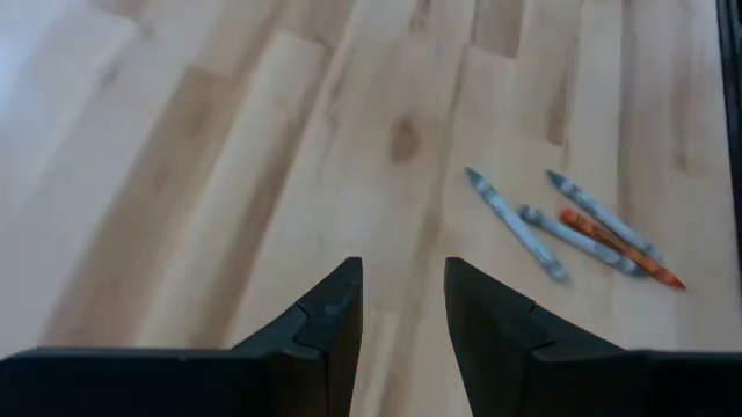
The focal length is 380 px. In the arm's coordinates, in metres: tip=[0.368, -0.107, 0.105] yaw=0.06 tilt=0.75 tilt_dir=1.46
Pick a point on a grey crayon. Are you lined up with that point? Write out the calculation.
Grey crayon: pixel (490, 196)
Spot straight below the gripper: (361, 319)
Offset right in the picture ≈ 0.084 m
Offset up in the picture ≈ 0.078 m
Picture right, in the arm's axes = (cos(yaw), sin(yaw)) = (cos(0.06), sin(0.06)) = (0.998, 0.060)
Picture up, in the arm's axes = (-sin(yaw), cos(yaw)) = (-0.060, 0.998)
Move = offset right × picture right + offset up × picture up = 0.084 × (0.998, 0.060) + 0.078 × (-0.060, 0.998) = (0.079, 0.083) m
New position = tip + move = (0.368, -0.107) + (0.079, 0.083) = (0.447, -0.024) m
Length of the move = √(0.079² + 0.083²) = 0.115 m
Lined up (within 0.02 m)? 0.115 ≥ 0.02, so no
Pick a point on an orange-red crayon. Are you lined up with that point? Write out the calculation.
Orange-red crayon: pixel (575, 220)
Spot straight below the gripper: (361, 319)
Offset right in the picture ≈ 0.141 m
Offset up in the picture ≈ 0.064 m
Picture right, in the arm's axes = (cos(yaw), sin(yaw)) = (cos(0.06), sin(0.06)) = (0.998, 0.060)
Picture up, in the arm's axes = (-sin(yaw), cos(yaw)) = (-0.060, 0.998)
Move = offset right × picture right + offset up × picture up = 0.141 × (0.998, 0.060) + 0.064 × (-0.060, 0.998) = (0.137, 0.072) m
New position = tip + move = (0.368, -0.107) + (0.137, 0.072) = (0.505, -0.035) m
Length of the move = √(0.137² + 0.072²) = 0.155 m
Lined up (within 0.02 m)? 0.155 ≥ 0.02, so no
